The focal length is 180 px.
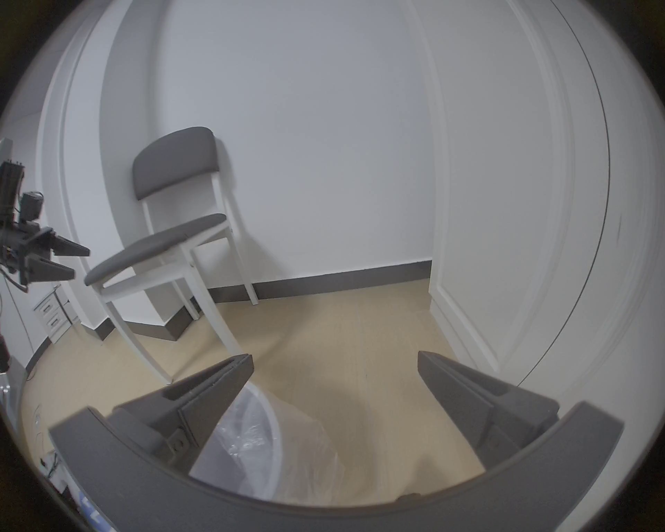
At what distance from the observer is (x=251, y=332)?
636 mm

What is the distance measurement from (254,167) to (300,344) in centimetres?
65.0

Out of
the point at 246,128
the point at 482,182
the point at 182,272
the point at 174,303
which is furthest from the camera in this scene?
the point at 174,303

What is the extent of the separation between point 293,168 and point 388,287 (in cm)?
62.0

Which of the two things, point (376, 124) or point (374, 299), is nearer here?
point (376, 124)

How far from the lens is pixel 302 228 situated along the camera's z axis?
2.250ft

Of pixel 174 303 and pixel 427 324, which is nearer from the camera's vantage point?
pixel 427 324

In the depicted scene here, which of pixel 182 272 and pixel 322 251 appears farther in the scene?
pixel 322 251

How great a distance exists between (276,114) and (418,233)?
701 mm

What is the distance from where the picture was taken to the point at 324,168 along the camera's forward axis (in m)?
0.58

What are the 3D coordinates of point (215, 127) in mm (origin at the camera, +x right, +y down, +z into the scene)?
(-444, -525, 491)

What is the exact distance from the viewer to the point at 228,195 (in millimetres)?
621

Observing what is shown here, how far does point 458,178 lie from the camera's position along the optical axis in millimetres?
307

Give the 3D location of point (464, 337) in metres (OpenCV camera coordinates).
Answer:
(0.320, 0.170, 0.357)

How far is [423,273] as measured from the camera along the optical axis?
76.6cm

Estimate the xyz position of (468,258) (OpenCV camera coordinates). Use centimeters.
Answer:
(29.3, -1.7, 33.0)

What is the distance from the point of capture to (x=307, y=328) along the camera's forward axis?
0.62 metres

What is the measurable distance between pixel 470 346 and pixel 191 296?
43.68 inches

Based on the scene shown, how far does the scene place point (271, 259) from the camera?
2.449 feet

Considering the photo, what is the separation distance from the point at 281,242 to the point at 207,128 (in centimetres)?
53.7

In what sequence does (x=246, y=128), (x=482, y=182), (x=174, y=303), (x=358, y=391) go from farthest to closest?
1. (x=174, y=303)
2. (x=246, y=128)
3. (x=358, y=391)
4. (x=482, y=182)

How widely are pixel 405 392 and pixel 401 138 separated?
0.78 m

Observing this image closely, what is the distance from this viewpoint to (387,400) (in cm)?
36.1
